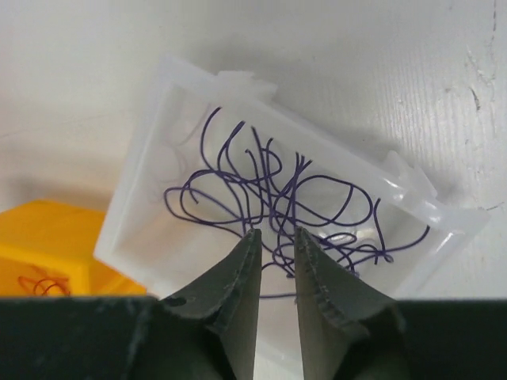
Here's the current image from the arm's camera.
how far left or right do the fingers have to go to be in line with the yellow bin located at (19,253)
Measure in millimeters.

Measured left/right from the fingertips, the yellow bin located at (19,253) sits 151 millimeters left.

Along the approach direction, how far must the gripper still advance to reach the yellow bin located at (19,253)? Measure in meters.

The approach-axis offset between the TCP and the yellow bin located at (19,253) is 0.017 meters.

